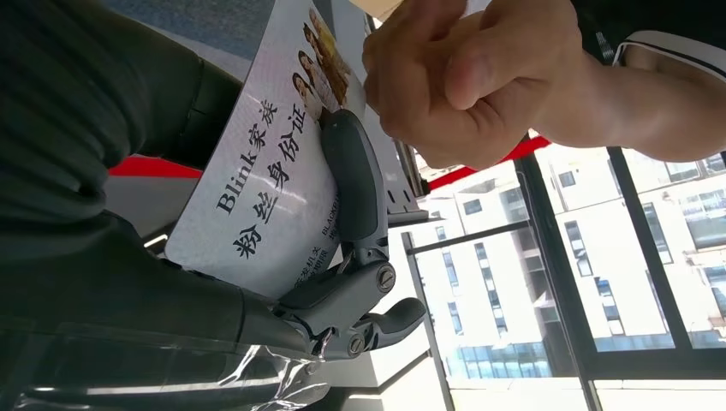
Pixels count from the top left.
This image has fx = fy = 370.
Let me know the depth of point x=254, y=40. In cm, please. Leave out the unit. 176
